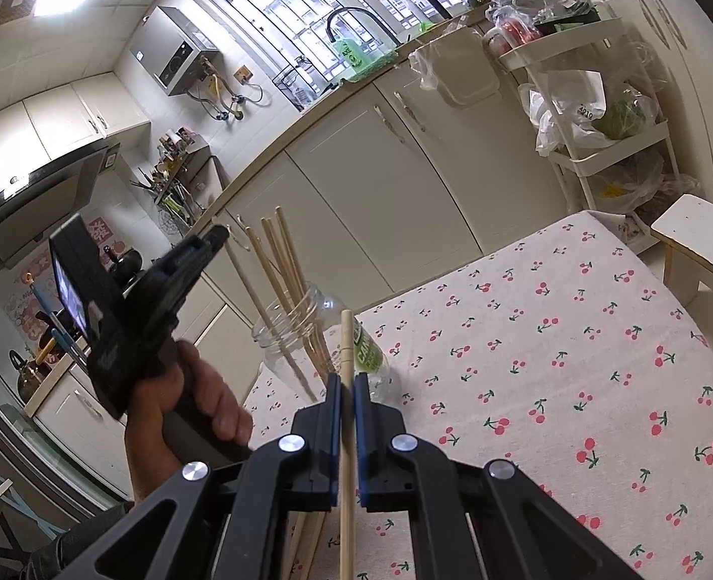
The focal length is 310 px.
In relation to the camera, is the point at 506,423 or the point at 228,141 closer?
the point at 506,423

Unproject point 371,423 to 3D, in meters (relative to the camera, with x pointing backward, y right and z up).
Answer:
(-0.086, 0.005, -0.039)

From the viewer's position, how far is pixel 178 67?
3.620ft

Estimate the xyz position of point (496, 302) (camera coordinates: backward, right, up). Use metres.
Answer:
(-0.265, 0.129, -0.010)

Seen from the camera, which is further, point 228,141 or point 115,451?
point 228,141

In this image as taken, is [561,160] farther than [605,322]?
Yes

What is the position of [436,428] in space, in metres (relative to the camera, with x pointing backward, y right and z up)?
(-0.204, 0.059, -0.100)

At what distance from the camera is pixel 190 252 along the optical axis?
0.180 meters

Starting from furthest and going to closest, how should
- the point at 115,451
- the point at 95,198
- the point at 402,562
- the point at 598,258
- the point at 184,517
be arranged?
the point at 95,198 > the point at 115,451 > the point at 598,258 > the point at 402,562 > the point at 184,517

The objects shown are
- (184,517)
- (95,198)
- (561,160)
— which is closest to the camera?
(184,517)

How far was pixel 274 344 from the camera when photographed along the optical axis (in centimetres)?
22.9

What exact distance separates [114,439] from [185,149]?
1481 millimetres

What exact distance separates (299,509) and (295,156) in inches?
40.92

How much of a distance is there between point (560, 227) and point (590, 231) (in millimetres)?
38

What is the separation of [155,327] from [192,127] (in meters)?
1.860

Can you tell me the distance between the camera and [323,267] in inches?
47.08

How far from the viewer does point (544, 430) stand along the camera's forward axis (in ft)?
0.482

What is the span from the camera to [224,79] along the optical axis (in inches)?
50.14

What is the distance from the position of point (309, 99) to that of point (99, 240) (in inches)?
57.83

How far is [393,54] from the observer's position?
26.93 inches

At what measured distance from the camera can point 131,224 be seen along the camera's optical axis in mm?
1607

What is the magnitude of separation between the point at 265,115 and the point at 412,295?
1.471 m

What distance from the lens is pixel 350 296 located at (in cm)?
125.0
